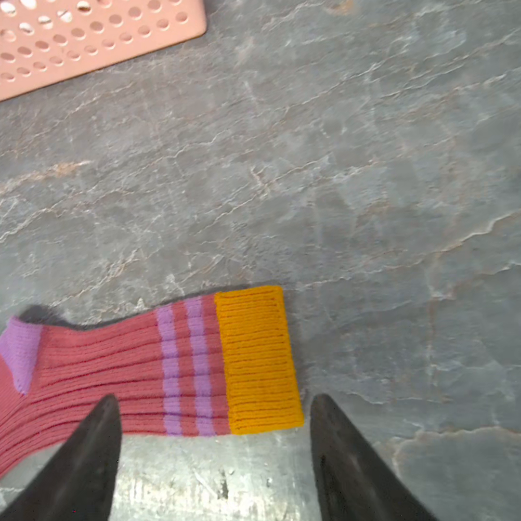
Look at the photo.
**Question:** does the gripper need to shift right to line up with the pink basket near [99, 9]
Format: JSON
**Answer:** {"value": false}

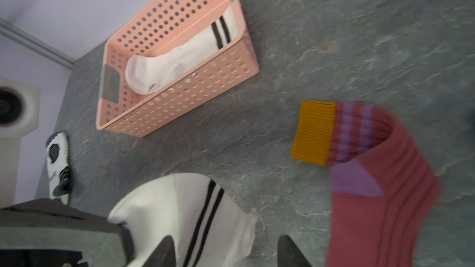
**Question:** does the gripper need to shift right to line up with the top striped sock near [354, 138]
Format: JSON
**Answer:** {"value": true}

